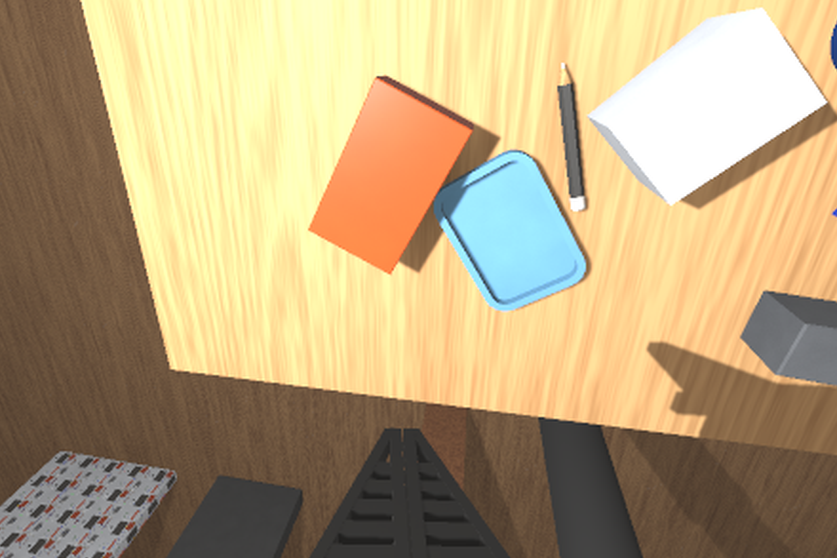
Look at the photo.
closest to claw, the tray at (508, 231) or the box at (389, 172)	the box
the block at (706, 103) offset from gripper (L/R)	right 162 mm
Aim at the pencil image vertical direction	up
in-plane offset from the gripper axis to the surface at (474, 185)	right 64 mm, up 13 mm
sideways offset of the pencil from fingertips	right 121 mm
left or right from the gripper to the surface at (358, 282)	left
